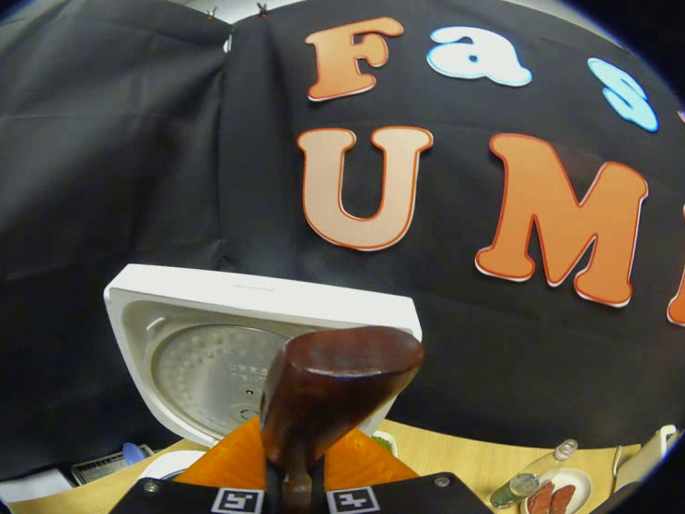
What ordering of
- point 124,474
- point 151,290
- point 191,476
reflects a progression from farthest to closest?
1. point 124,474
2. point 151,290
3. point 191,476

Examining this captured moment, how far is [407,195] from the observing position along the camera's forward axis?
57.6 centimetres

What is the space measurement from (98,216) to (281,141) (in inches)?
20.43

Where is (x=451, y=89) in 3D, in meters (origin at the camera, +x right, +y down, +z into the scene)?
(0.248, -0.400, 0.503)

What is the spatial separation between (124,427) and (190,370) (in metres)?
1.029

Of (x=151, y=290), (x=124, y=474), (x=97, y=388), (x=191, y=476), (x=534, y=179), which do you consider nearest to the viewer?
(x=191, y=476)

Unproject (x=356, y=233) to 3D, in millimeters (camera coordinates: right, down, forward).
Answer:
(32, -57, 633)

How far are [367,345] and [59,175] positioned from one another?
79.4cm

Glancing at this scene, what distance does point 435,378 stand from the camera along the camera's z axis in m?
0.577

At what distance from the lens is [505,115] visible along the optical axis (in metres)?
0.469

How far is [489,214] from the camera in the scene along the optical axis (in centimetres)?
51.3

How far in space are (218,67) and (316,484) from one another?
1.092m

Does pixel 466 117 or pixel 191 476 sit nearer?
pixel 191 476

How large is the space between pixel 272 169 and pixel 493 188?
521mm

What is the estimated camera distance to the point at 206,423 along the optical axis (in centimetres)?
21.0

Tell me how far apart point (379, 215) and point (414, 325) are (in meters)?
0.468

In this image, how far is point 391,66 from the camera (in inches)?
21.29

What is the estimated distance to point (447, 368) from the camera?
56.6 centimetres

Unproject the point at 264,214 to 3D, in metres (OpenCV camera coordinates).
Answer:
(-0.199, -0.128, 0.742)

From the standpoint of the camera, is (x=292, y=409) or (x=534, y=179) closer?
(x=292, y=409)

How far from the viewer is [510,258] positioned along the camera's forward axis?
50.2 cm

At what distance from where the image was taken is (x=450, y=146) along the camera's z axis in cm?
52.4

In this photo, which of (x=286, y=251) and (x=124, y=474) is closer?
(x=124, y=474)
